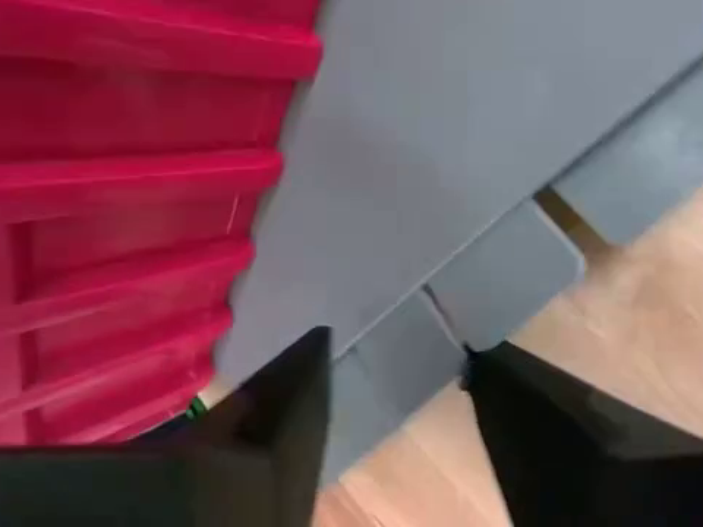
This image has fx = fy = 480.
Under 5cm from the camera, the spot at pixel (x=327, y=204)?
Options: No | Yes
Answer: No
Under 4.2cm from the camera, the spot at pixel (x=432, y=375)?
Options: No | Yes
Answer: No
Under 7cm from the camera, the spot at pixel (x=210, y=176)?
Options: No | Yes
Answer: No
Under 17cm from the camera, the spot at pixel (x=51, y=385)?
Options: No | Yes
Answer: Yes
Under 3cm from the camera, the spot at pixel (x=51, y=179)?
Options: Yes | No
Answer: No
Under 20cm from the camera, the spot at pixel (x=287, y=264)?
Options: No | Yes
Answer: Yes
